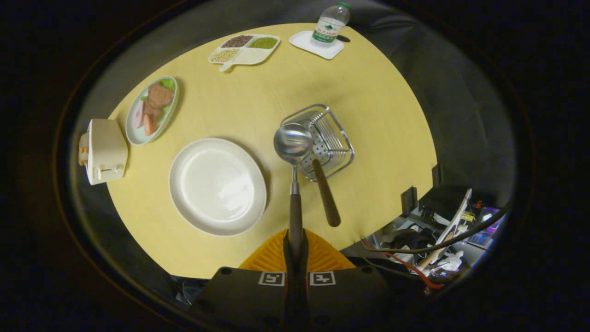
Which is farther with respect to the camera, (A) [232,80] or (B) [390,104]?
(B) [390,104]

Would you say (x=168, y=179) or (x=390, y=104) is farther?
(x=390, y=104)

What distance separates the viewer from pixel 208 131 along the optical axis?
262mm

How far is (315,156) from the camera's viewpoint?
0.903 ft

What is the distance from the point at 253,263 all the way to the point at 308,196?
0.729 ft

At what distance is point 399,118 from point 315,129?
0.804ft

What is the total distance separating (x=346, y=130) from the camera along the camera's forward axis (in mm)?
295

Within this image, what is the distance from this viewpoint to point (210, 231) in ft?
0.82

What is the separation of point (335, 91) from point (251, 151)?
0.24 m

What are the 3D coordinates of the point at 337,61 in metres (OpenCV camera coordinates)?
(0.103, -0.333, 0.282)

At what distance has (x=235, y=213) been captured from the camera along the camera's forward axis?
0.28m

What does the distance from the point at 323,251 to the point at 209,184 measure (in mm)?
260

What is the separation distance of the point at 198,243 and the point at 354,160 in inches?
17.17

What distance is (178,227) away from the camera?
26.5 cm

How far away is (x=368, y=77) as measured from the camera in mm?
292

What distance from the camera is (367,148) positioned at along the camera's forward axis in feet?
1.00

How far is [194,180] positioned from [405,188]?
1.671 ft

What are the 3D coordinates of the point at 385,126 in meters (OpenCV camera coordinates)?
(0.212, -0.126, 0.306)

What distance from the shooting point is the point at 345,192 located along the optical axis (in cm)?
30.7

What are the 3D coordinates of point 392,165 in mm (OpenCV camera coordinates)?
(232, -18, 317)
